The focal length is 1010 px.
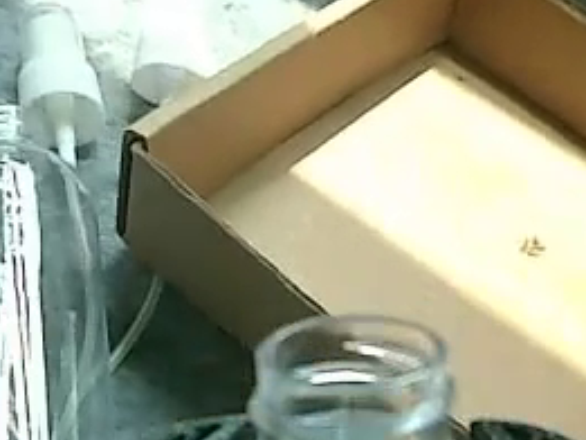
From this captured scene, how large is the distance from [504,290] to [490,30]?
101 millimetres

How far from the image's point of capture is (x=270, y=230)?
0.29m

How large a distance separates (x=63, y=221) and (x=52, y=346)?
39mm

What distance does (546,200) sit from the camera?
0.32 meters

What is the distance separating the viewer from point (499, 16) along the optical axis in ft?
1.11

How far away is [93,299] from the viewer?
0.880 feet

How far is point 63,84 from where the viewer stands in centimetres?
28.7

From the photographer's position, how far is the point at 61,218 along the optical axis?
11.09 inches

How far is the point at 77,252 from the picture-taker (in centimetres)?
27.6

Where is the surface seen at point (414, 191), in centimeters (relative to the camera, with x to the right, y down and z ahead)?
(3.7, -0.9, 30.9)

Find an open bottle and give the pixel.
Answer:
(346, 391)

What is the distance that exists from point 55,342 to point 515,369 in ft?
0.40

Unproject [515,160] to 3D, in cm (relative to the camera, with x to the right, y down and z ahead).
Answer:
(7.3, -2.0, 32.6)

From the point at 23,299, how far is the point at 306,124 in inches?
3.96

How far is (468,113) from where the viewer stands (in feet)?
1.10
